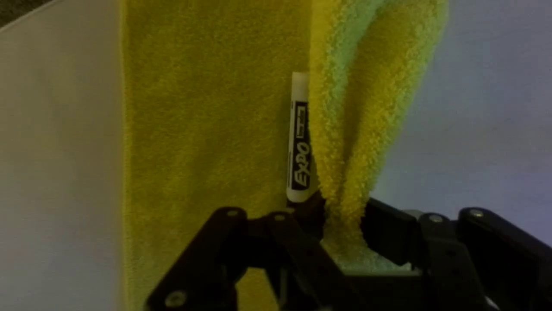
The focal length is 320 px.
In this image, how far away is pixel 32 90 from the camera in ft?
0.715

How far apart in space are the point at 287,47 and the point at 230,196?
0.386 ft

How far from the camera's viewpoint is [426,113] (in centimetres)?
23.6

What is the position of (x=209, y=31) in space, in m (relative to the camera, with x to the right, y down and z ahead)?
(-0.045, -0.082, 0.209)

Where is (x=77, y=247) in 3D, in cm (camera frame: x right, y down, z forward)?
(-16.5, 7.5, 26.1)

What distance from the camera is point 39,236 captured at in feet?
0.841

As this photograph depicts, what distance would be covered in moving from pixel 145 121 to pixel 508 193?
29.5 cm

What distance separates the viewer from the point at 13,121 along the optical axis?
8.84 inches

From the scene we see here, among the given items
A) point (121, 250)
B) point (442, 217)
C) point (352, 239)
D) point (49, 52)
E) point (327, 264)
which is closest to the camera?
point (327, 264)

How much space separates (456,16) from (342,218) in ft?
0.547

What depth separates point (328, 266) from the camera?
9.0cm

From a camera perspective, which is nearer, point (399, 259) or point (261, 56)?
point (399, 259)

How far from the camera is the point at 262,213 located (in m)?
0.247

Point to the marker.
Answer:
(299, 142)

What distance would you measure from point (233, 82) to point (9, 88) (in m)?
0.153

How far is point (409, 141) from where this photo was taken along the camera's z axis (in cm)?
24.3

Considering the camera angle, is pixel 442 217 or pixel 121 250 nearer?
pixel 442 217

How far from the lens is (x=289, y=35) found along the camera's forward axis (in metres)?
0.212
